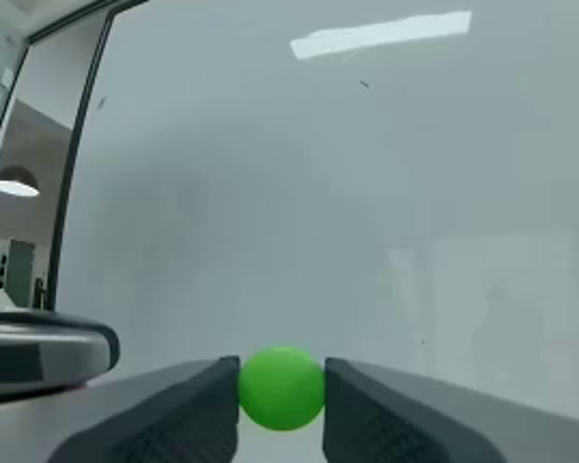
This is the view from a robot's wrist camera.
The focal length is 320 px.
<question>Could you tell me how far apart the whiteboard near (x=513, y=186) and the point at (x=425, y=100) really are, in cm? Just the number.</question>
<answer>12.0</answer>
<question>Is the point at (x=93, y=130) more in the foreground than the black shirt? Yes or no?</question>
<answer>no black shirt in view</answer>
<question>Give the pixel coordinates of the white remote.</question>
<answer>not in this picture</answer>
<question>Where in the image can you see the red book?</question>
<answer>not visible</answer>
<question>At which pixel can you see the little green magnet, and how far away, in cm?</question>
<answer>(x=280, y=386), 10.4 centimetres</answer>
